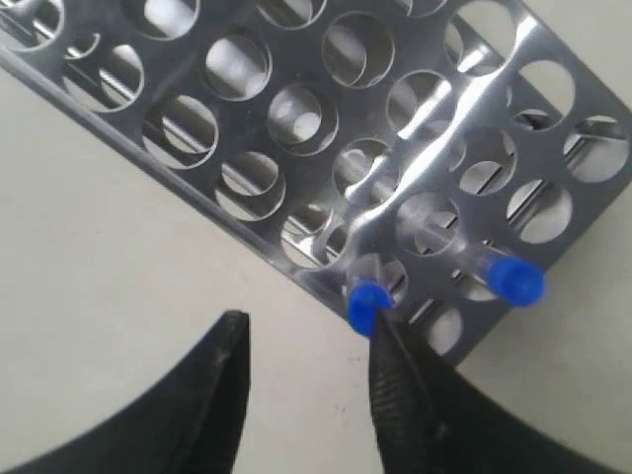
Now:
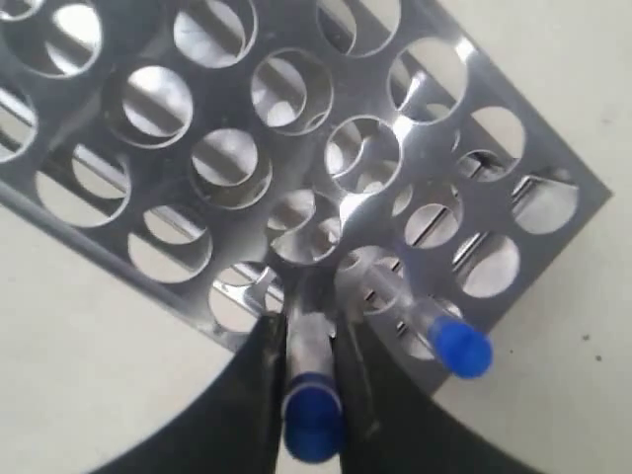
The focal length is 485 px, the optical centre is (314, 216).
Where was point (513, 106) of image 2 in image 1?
[561, 58]
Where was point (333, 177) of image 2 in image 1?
[393, 128]
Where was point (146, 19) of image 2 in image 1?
out of view
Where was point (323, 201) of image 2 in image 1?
[384, 151]
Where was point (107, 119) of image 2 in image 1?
[200, 75]
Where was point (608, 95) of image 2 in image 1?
out of view
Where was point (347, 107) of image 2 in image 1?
[406, 62]
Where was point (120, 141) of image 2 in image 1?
[211, 95]
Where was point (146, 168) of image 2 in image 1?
[231, 118]
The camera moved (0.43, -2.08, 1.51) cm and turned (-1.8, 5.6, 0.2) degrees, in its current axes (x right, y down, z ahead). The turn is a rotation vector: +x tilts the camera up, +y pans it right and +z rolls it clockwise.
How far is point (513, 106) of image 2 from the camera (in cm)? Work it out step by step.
Match in image 1: (561, 58)
Lens distortion: small
Corrected for the turn = (561, 58) rotated by (1.8, -5.6, -0.2) degrees = (506, 47)
Parallax in y = 47 - 106 = -59 px
Pixels from centre = 47 - 216 = -169 px
Depth = (focal length * move down - pixels from centre * move ahead) / parallax = (485 * (-2.08) - (-169) * 1.51) / (-59) = (-1008.8 - (-255.19)) / (-59) = -753.61 / (-59) = 12.8 cm
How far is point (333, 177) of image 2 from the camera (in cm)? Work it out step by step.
Match in image 1: (393, 128)
Lens distortion: small
Corrected for the turn = (393, 128) rotated by (1.8, -5.6, -0.2) degrees = (345, 113)
Parallax in y = 113 - 177 = -64 px
Pixels from centre = 113 - 216 = -103 px
Depth = (focal length * move down - pixels from centre * move ahead) / parallax = (485 * (-2.08) - (-103) * 1.51) / (-64) = (-1008.8 - (-155.53)) / (-64) = -853.27 / (-64) = 13.3 cm
